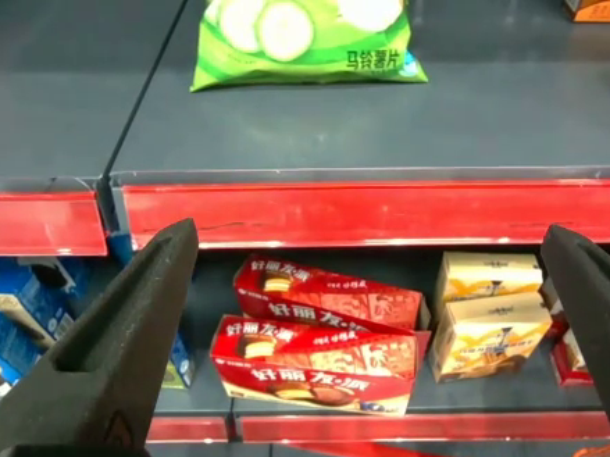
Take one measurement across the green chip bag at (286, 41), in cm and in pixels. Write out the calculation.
Actual size ≈ 14.7 cm
Opposite edges: (198, 45), (408, 37)
Apparent size = √((408 − 198)² + (45 − 37)²) = 210 px
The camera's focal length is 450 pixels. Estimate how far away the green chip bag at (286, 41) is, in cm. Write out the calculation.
Distance from the camera = focal length × actual size / apparent size = 450 × 14.7 / 210 = 31.5 cm
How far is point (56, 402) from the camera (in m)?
0.070
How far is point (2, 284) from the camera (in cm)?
55.7
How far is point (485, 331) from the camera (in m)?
0.530
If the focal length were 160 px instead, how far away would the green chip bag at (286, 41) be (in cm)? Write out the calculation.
Distance from the camera = focal length × actual size / apparent size = 160 × 14.7 / 210 = 11.2 cm
